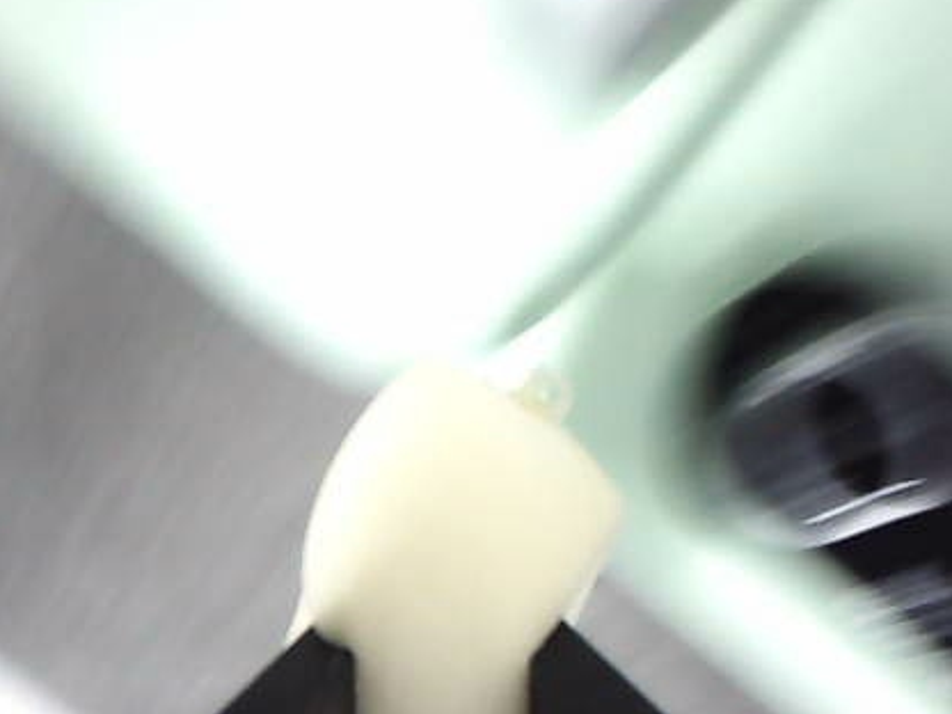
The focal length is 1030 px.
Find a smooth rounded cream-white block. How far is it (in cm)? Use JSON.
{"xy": [463, 525], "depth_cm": 11.0}
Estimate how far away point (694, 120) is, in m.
0.179
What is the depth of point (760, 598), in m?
0.197
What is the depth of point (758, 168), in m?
0.182
